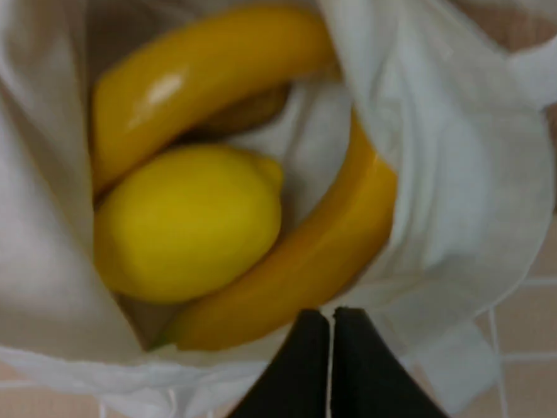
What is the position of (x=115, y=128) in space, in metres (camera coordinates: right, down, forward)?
(-0.062, -0.031, 0.223)

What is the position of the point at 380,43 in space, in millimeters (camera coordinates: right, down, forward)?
(41, -67, 227)

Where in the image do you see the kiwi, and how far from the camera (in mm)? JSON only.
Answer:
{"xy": [246, 111], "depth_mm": 281}

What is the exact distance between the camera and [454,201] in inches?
9.08

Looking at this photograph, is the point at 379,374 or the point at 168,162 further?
the point at 168,162

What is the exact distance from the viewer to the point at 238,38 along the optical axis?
23.1 centimetres

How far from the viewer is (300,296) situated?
24.2 cm

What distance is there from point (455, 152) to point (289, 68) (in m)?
0.08

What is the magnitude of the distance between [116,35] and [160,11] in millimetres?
27

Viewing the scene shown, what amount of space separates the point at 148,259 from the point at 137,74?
0.236 feet

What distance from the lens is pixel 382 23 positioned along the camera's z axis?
0.22 meters

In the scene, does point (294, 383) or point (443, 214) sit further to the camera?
point (443, 214)

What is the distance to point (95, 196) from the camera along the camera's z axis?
230 millimetres

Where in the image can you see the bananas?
(199, 77)

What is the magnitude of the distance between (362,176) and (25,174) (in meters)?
0.14

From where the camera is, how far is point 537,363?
288mm

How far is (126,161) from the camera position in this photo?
0.23m

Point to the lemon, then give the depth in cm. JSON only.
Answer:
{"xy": [186, 221], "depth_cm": 22.0}

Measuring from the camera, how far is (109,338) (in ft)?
0.62
